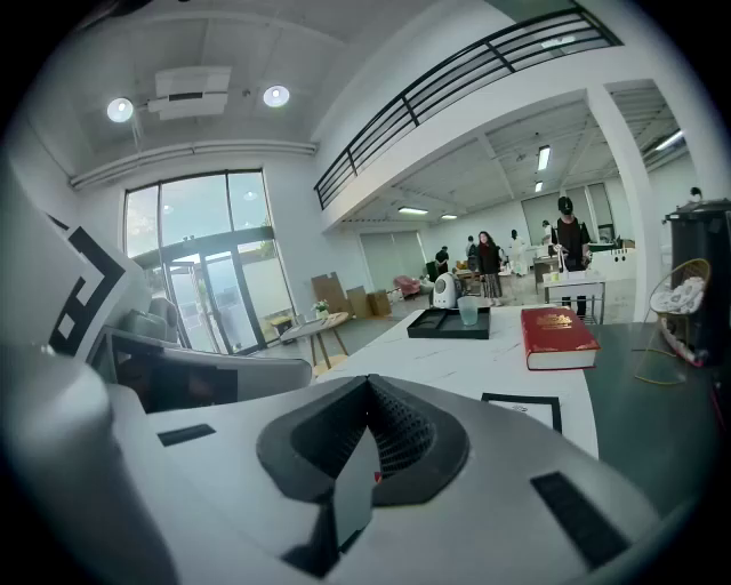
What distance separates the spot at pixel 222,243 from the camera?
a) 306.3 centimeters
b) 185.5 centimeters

a

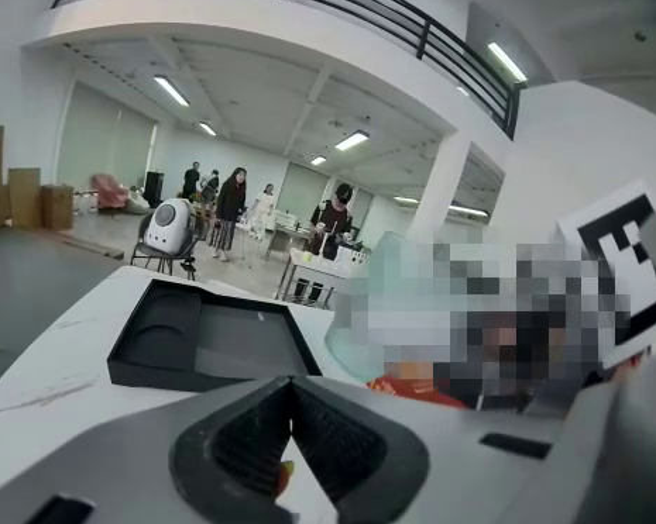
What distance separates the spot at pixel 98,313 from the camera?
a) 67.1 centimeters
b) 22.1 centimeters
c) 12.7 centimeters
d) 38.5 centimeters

b

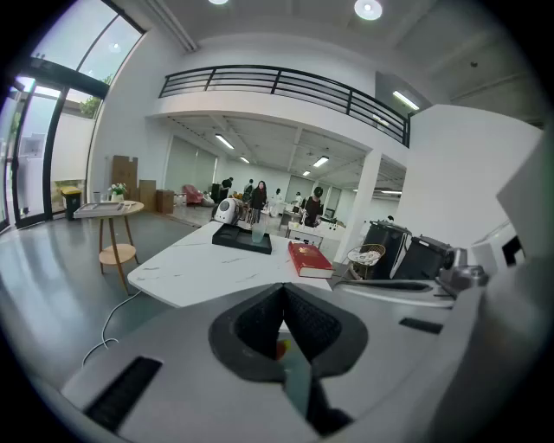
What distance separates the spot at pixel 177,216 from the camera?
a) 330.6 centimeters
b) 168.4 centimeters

a

